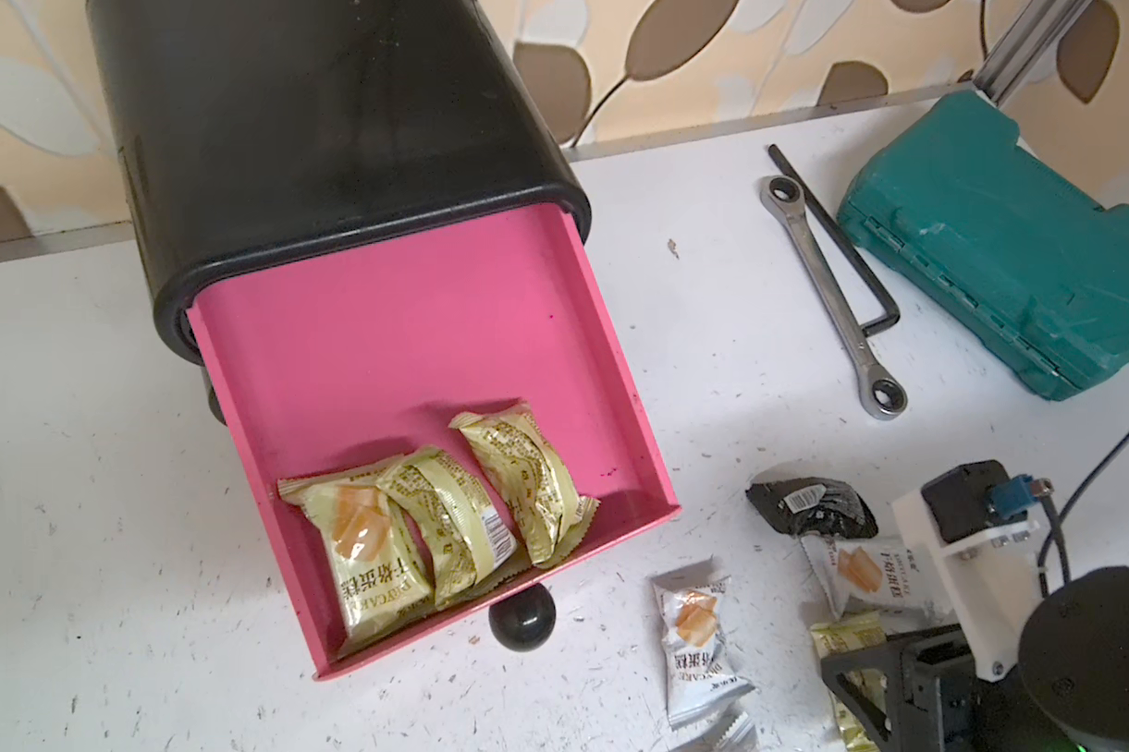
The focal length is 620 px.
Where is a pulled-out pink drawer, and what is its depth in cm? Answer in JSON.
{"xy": [354, 345], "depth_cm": 29.4}
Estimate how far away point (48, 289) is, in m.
0.43
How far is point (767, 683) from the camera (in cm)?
38.5
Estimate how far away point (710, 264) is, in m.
0.51
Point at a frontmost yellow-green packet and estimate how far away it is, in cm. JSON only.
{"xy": [527, 473], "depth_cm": 28.7}
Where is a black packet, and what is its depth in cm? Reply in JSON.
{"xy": [810, 503], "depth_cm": 39.8}
